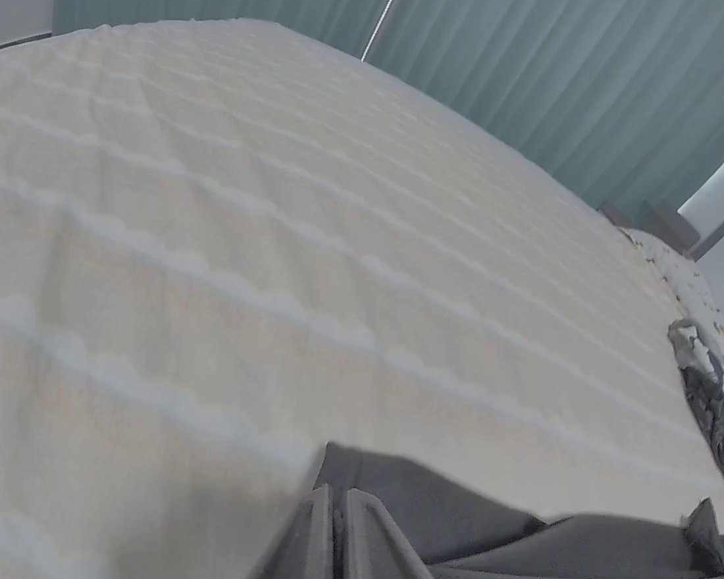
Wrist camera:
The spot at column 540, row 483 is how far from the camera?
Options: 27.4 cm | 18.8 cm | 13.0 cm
18.8 cm
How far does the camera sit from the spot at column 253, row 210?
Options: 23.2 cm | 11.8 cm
23.2 cm
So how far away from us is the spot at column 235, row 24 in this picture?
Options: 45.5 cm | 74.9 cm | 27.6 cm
74.9 cm
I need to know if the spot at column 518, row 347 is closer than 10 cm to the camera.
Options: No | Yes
No
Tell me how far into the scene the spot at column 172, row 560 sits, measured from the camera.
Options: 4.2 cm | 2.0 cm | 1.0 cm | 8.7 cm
8.7 cm
